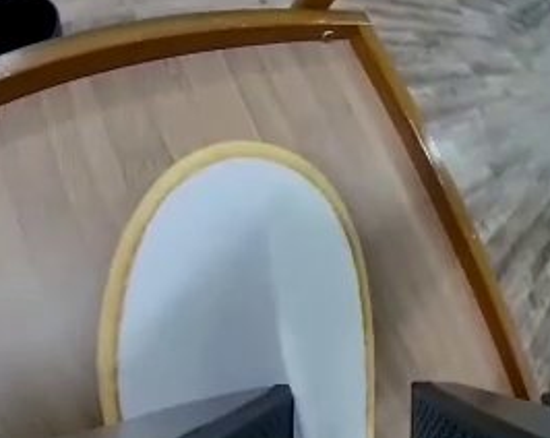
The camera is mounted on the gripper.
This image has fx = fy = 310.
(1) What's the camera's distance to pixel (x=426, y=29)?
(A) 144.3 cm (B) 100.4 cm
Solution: A
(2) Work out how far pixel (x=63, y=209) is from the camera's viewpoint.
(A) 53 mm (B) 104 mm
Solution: B
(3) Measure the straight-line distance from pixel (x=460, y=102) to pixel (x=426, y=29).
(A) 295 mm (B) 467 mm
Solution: B
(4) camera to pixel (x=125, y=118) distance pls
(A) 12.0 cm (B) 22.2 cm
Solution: A
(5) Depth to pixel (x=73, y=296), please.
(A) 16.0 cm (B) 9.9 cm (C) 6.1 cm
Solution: B
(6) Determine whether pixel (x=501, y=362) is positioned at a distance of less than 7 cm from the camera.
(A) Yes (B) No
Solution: B
